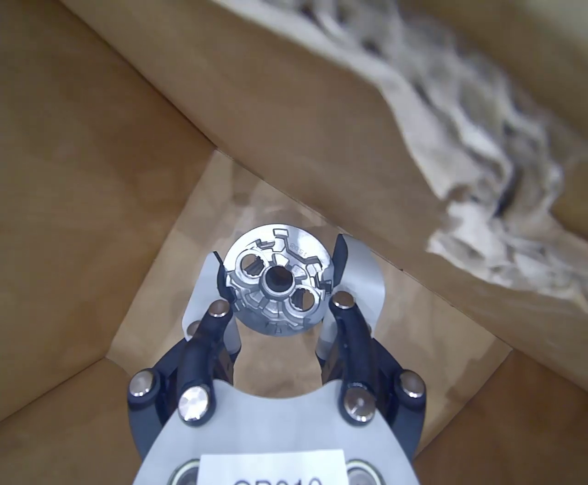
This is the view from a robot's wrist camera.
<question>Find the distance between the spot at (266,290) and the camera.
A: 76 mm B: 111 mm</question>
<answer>B</answer>
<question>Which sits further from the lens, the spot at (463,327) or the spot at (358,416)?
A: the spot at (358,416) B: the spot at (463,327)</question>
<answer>B</answer>
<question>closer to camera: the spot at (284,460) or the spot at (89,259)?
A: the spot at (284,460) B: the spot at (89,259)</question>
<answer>A</answer>
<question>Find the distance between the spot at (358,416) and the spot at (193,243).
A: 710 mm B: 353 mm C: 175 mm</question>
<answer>C</answer>
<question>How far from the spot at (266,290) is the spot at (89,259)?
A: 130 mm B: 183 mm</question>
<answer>A</answer>
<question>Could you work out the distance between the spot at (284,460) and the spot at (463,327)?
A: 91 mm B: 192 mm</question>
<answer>B</answer>
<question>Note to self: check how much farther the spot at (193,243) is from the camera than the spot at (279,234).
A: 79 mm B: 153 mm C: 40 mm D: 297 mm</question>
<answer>A</answer>
